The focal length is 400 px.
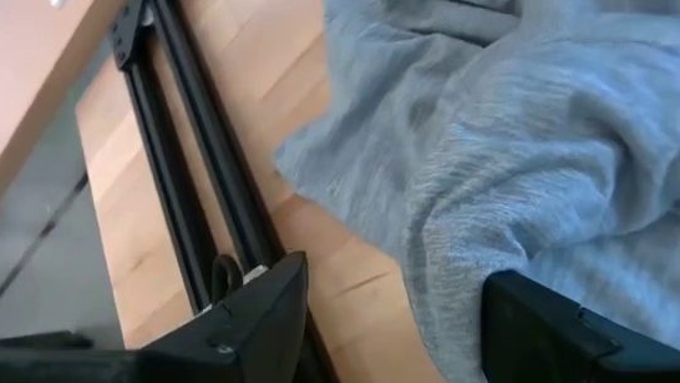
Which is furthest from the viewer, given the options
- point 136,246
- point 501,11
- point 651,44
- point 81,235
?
point 81,235

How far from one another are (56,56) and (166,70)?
0.183 m

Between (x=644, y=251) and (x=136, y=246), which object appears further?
(x=136, y=246)

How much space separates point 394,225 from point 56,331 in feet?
8.086

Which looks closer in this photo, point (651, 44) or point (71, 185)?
point (651, 44)

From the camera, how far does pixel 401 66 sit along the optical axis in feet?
0.681

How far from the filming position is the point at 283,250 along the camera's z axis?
24.8 cm

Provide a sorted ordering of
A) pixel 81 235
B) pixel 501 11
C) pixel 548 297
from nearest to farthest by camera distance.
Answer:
pixel 548 297
pixel 501 11
pixel 81 235

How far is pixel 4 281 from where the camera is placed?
2.505m

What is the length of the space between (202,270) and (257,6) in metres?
0.193

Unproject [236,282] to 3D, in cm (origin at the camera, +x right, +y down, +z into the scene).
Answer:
(-6.3, 5.5, 24.1)

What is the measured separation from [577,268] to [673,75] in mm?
70

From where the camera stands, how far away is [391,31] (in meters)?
0.212

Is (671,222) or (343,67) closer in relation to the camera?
(671,222)

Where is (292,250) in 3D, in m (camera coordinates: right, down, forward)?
(-0.030, 0.036, 0.246)

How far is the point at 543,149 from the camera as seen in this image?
0.120 metres

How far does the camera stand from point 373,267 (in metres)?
0.215

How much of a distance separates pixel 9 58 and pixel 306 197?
521mm

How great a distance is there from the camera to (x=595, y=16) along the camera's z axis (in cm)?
14.6

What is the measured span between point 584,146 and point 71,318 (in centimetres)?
242.0

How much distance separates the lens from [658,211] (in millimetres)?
133

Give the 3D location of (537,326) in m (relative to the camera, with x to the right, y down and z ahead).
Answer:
(0.033, 0.023, 0.068)

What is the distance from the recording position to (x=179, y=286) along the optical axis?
29.9 centimetres
